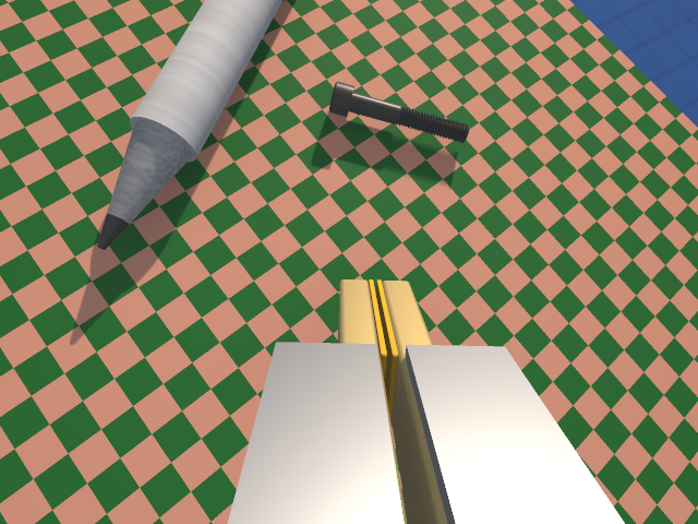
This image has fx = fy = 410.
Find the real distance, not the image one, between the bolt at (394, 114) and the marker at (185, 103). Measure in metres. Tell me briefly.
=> Looks like 0.059 metres.
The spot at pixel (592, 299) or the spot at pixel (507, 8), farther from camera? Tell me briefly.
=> the spot at pixel (507, 8)
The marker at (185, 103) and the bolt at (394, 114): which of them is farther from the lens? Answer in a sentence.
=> It would be the bolt.
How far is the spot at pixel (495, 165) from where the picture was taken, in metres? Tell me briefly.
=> Close to 0.134 metres.
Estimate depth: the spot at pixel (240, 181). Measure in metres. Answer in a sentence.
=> That's 0.120 metres.
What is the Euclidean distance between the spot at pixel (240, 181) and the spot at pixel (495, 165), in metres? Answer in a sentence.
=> That's roughly 0.081 metres.
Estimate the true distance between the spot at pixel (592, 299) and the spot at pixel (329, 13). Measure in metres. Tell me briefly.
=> 0.127 metres
